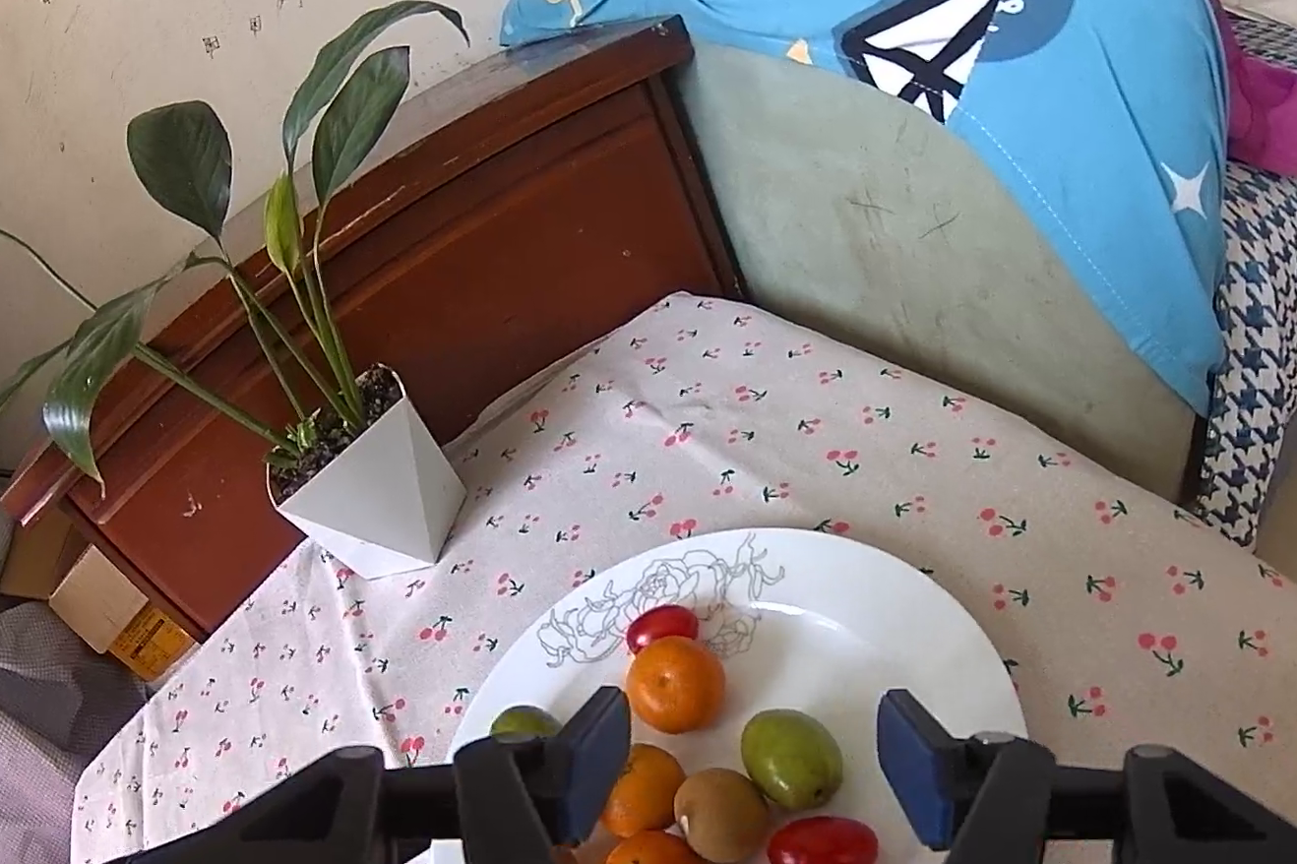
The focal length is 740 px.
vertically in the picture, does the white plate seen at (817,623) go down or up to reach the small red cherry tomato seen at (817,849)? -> down
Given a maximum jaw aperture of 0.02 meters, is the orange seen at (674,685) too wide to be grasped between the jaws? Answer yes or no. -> yes
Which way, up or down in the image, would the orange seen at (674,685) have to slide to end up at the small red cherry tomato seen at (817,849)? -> down
